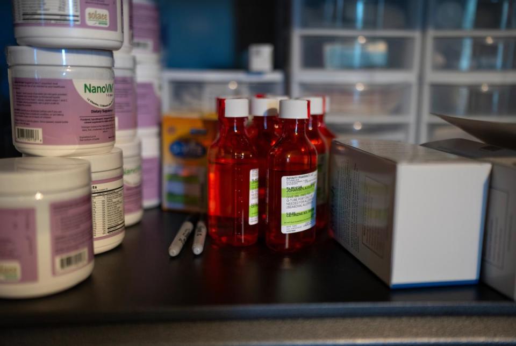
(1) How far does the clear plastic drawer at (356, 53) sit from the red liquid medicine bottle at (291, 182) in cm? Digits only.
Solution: 80.6
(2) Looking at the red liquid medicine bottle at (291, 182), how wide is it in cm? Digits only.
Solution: 5.5
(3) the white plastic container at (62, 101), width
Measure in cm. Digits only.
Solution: 13.4
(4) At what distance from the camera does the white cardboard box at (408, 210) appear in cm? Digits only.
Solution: 73.7
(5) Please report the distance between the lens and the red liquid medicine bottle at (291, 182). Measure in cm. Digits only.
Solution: 81.2
